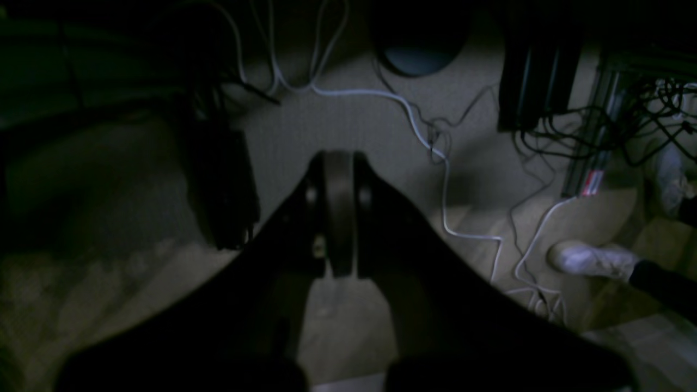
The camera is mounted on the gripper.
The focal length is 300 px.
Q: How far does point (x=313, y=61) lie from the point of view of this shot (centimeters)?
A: Around 29.8 centimeters
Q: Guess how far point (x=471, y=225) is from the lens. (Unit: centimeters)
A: Around 43.6 centimeters
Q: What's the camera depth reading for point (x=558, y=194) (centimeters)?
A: Around 45.8 centimeters
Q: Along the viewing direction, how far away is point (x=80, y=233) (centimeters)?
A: Around 27.3 centimeters
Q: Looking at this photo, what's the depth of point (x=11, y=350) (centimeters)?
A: Around 28.9 centimeters
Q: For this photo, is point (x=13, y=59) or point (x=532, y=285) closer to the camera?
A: Point (x=13, y=59)
